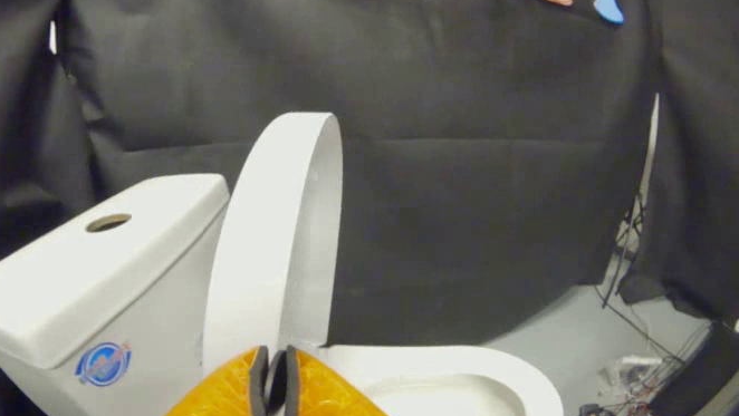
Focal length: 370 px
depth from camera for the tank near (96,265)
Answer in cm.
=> I'd estimate 20.5 centimetres.
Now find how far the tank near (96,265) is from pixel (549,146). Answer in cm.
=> Just about 85.9 centimetres.
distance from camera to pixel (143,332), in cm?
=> Roughly 23.2 centimetres from the viewpoint.
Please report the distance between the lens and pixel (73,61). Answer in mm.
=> It's about 416 millimetres away.
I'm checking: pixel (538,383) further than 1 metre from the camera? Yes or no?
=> no
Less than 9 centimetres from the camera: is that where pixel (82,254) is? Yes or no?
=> no
